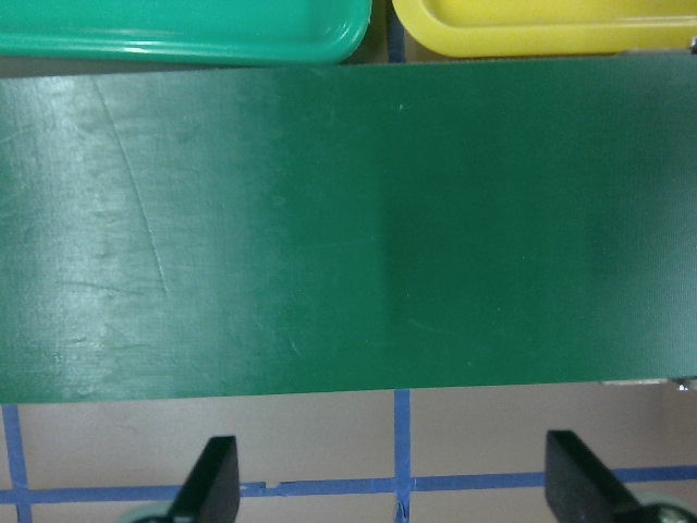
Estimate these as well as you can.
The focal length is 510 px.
**Question:** What's the tool-frame vertical offset between the gripper's line and the yellow tray at x=455, y=27?
**Answer:** 166mm up

**Question:** How far is it, along the gripper's heading, from the fingertips to the yellow tray at x=455, y=27?
**Answer:** 121mm

**Question:** In the left-right direction, how far is the yellow tray at x=455, y=27 from the fingers?
**Answer:** 42mm right

